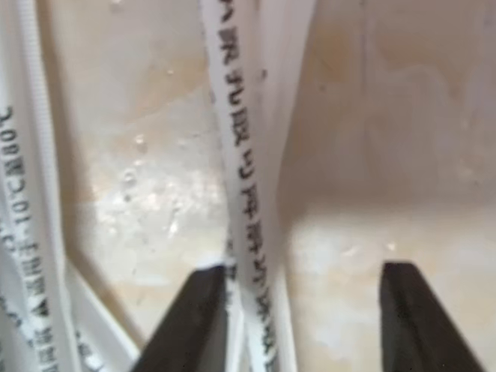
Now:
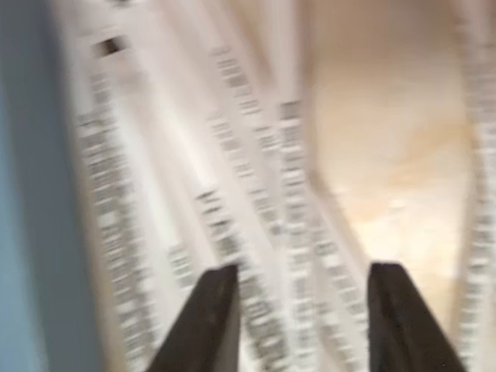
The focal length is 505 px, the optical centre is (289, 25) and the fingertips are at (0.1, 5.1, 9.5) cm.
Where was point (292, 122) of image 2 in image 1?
out of view
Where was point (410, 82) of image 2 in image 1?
[134, 0]
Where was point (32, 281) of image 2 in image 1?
out of view
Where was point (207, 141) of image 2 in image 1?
out of view
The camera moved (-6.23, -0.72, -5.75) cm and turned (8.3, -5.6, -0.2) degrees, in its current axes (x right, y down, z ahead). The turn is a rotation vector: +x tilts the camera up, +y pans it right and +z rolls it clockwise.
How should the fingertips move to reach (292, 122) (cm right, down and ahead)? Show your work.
Same point in image 1: out of view, so can't triangulate
Depth by eye ≈ 17.2 cm
Right of the camera ≈ 0.1 cm
Down from the camera ≈ 3.1 cm
Offset = (right, down, depth) - fingertips = (0.1, 3.1, 17.2) - (0.1, 5.1, 9.5) = (0.0, -2.0, 7.7) cm
Would the fingertips close on that exact spot? no
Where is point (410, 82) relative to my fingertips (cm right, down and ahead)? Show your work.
Same point in image 1: (134, 0)
Lens distortion: small
Without the rotation = (134, 0) rotated by (-8.3, 5.6, 0.2) degrees = (186, 73)
Disparity in x = 186 - 410 = -224 px
Pixels from centre = 186 - 289 = -103 px
Depth = (focal length × move right - pixels from centre × move ahead) / disparity = (505 × (-6.23) - (-103) × (-5.75)) / (-224) = (-3146.15 - 592.25) / (-224) = -3738.4 / (-224) = 16.7 cm
Right of the camera = (x - centre x) × depth / focal length = (410 - 289) × 16.7 / 505 = 4.0 cm
Down from the camera = (y - centre y) × depth / focal length = (82 - 25) × 16.7 / 505 = 1.9 cm
Offset = (right, down, depth) - fingertips = (4.0, 1.9, 16.7) - (0.1, 5.1, 9.5) = (3.9, -3.2, 7.2) cm
Would the fingertips close on that exact spot? no
